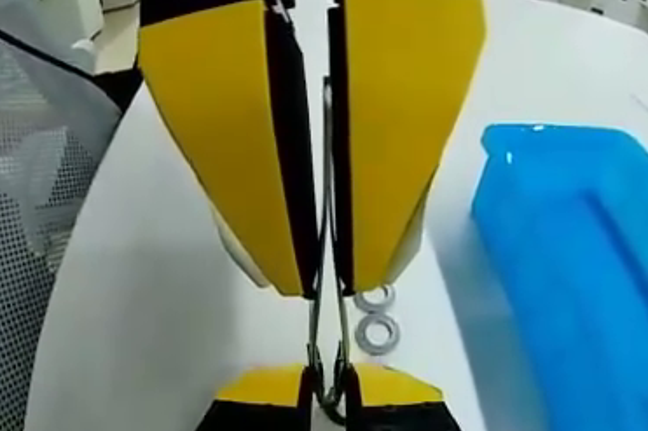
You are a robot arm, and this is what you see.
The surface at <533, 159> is 35mm above the tabletop.
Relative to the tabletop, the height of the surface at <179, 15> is 132mm.
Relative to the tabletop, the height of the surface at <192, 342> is 0mm.
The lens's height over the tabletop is 146mm.
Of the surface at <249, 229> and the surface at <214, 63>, the surface at <249, 229> is lower.
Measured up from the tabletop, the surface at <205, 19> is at 131mm.
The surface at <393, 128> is 117mm above the tabletop.
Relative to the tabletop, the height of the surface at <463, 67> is 126mm.
